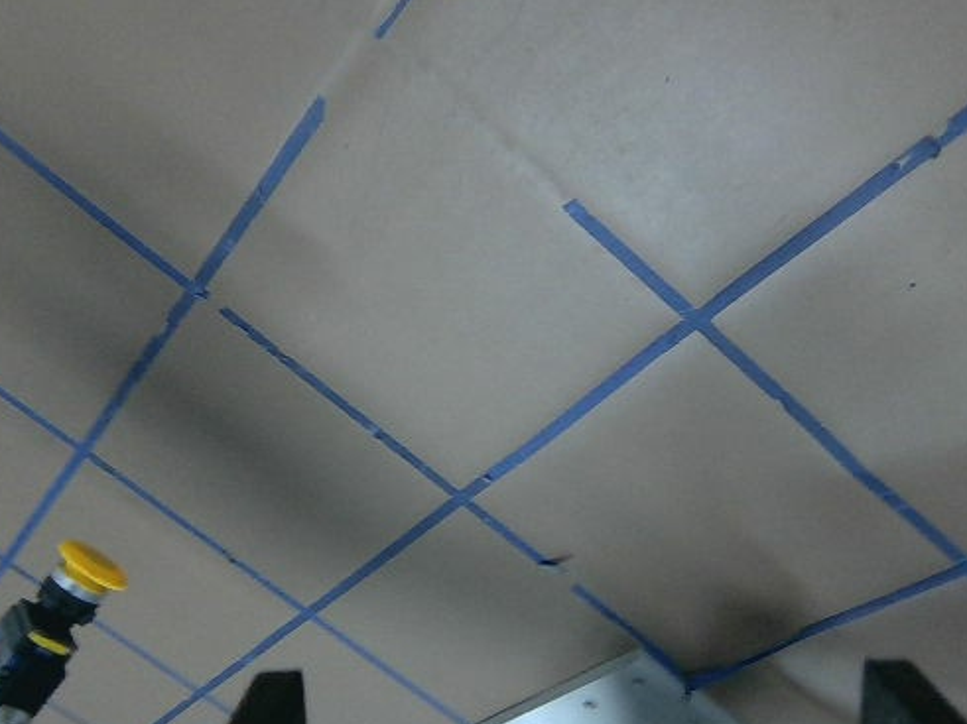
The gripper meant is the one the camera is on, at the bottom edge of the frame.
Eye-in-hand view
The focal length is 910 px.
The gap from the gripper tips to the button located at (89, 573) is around four hundred thirty millimetres.
